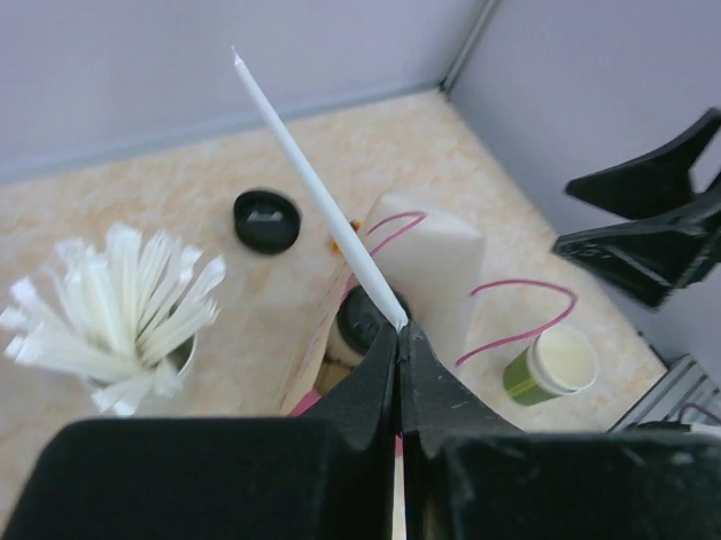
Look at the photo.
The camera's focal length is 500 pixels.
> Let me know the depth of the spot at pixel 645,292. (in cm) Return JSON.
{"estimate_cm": 31.9}
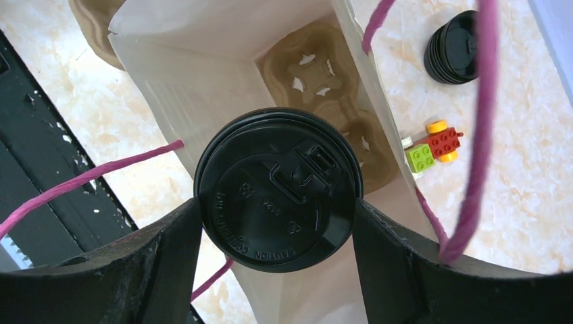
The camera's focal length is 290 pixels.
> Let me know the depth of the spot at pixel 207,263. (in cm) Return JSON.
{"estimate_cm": 39.5}
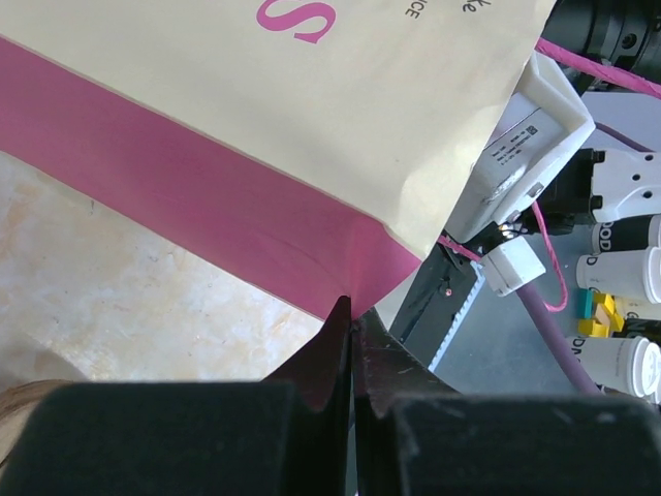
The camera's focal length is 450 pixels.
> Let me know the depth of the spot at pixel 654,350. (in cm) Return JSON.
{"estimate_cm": 64.0}
